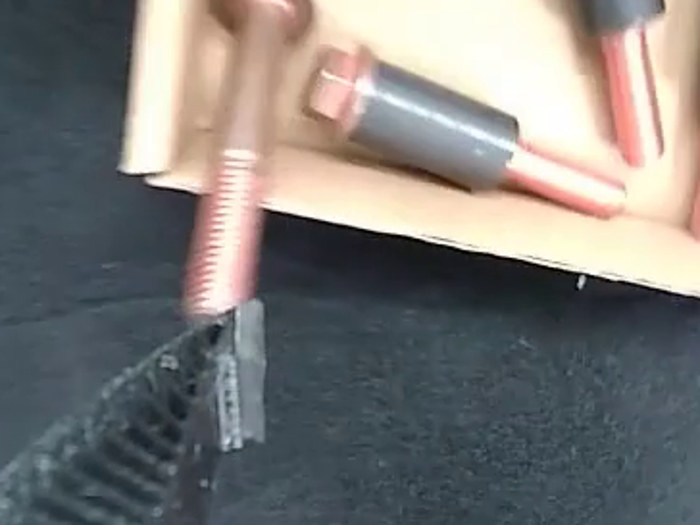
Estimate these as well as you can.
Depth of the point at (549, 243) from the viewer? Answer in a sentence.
From the viewpoint of this photo, the point at (549, 243) is 16.0 cm away.
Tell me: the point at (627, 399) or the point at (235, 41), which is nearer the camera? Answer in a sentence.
When the point at (627, 399) and the point at (235, 41) are compared by distance to the camera, the closer is the point at (235, 41).
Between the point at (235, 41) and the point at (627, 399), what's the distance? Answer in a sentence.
The point at (235, 41) and the point at (627, 399) are 11.6 cm apart.
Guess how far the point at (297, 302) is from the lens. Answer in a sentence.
Looking through the camera, the point at (297, 302) is about 18.3 cm away.
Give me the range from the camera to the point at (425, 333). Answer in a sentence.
Seen from the camera, the point at (425, 333) lies at a depth of 18.8 cm.
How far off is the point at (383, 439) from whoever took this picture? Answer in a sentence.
The point at (383, 439) sits 19.8 cm from the camera.
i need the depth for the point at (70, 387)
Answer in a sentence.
From where the picture was taken, the point at (70, 387) is about 18.6 cm away.
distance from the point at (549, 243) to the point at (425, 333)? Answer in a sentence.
The straight-line distance between the point at (549, 243) and the point at (425, 333) is 3.9 cm.
